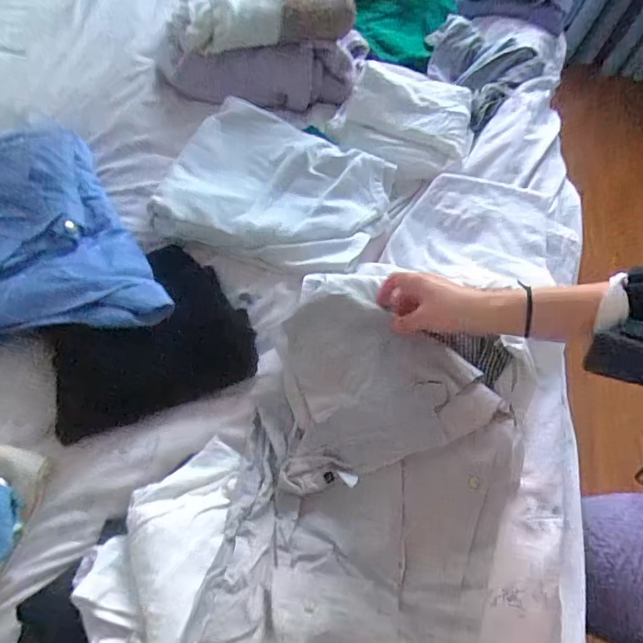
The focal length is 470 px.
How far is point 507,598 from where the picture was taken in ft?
1.480

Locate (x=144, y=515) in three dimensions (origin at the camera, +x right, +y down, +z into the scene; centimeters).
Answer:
(-17.2, 18.9, 45.3)

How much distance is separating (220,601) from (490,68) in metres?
0.938

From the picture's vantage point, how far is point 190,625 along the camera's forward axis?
0.397m

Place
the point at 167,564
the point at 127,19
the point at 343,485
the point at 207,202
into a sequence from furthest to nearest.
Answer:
1. the point at 127,19
2. the point at 207,202
3. the point at 343,485
4. the point at 167,564

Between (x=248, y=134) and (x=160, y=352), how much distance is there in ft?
1.206

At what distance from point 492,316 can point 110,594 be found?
1.424 ft

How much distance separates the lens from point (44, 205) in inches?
23.46

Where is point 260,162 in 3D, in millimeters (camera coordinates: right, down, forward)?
(-92, -240, 704)

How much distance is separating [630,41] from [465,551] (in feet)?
8.321

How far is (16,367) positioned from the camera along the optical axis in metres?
0.546

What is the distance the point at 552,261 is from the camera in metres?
0.638

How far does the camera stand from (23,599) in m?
0.458

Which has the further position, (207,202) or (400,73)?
(400,73)

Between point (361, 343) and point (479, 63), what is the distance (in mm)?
684

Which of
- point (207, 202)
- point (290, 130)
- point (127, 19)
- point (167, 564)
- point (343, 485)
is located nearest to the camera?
point (167, 564)

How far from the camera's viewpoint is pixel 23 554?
47.3 centimetres

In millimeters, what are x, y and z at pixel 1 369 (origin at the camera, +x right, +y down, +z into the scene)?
(-374, 56, 546)

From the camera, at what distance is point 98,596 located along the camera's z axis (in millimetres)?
415

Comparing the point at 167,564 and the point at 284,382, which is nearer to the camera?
the point at 167,564

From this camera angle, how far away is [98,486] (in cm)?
49.8

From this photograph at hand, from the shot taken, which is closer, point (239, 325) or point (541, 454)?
point (541, 454)

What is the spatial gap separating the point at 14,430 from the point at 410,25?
3.178 feet
